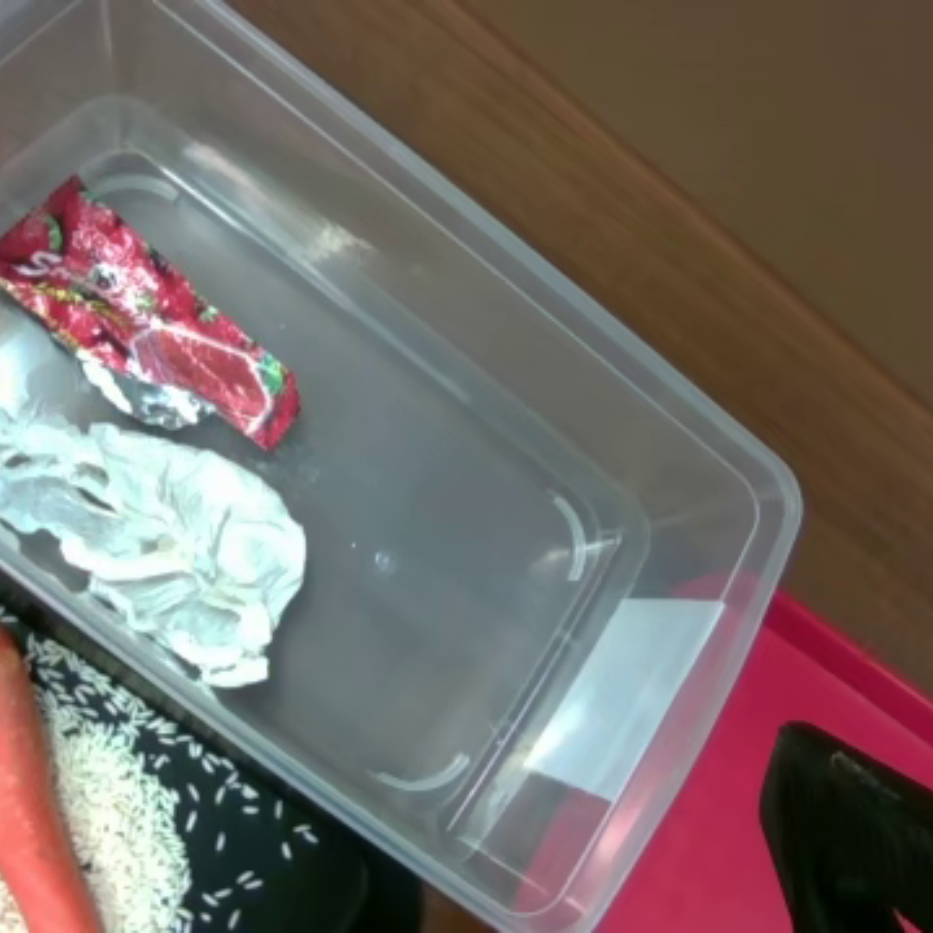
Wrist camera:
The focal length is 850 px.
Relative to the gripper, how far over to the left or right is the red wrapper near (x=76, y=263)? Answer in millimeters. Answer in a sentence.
To line the gripper up with the red wrapper near (x=76, y=263), it needs to move 117mm to the left.
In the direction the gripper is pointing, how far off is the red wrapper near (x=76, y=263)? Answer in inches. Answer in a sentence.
The along-axis distance from the fingertips to the red wrapper near (x=76, y=263) works out to 10.8in.
